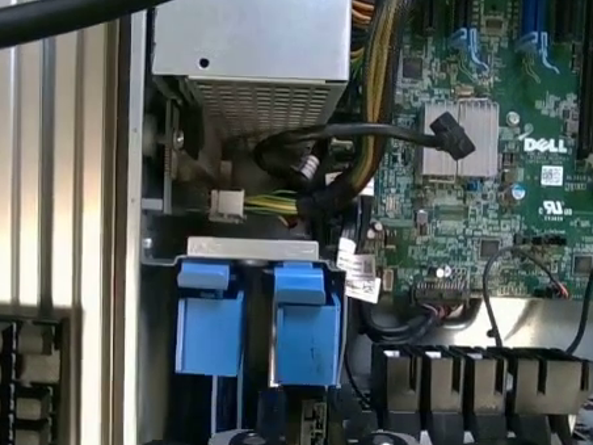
- Of the spot at (87, 103) and the disk @ (307, 335), which one is farther from the camera?
- The spot at (87, 103).
- How much distance separates the camera from the spot at (370, 152)? Roughly is fine. Write numbers in words.
- Twenty-four centimetres.
- From the viewpoint of this shot, is the spot at (97, 285) under 40 centimetres away? Yes or no?
- Yes.
